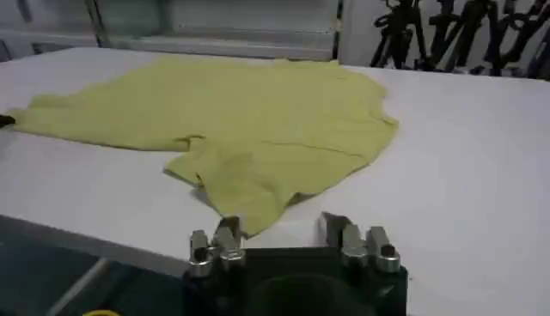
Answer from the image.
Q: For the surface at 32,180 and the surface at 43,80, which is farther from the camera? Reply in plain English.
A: The surface at 43,80 is further away.
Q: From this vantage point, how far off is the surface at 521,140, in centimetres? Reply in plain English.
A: Somewhere near 32.6 centimetres.
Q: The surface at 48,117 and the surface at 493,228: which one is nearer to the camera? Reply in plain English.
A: The surface at 493,228.
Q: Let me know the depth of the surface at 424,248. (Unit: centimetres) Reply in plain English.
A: Estimated at 19.6 centimetres.
